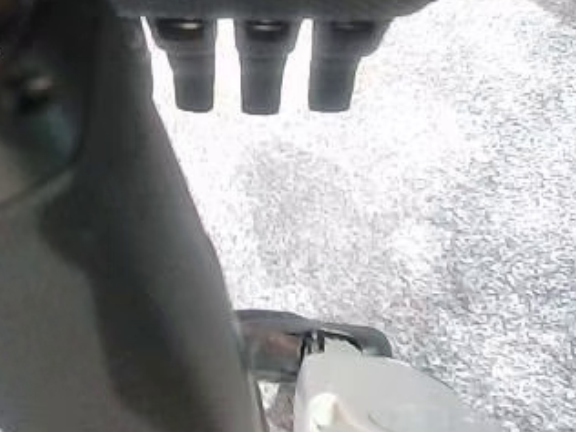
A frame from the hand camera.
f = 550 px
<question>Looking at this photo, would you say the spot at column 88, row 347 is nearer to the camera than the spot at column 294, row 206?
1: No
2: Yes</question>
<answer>2</answer>
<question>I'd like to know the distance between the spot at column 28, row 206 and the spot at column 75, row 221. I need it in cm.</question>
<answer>0.6 centimeters</answer>
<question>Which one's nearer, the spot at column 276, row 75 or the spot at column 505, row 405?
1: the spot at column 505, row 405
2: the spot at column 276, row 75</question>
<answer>2</answer>
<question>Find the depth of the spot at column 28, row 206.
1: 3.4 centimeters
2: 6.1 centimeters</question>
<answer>2</answer>
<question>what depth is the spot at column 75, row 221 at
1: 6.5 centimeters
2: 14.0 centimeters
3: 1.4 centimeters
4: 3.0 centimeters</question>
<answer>1</answer>
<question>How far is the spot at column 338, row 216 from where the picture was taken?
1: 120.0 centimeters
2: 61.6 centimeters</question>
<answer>2</answer>
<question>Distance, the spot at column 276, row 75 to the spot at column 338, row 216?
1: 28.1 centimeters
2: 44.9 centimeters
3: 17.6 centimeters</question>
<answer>2</answer>
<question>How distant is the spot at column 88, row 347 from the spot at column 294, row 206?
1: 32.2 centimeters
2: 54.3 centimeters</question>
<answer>2</answer>
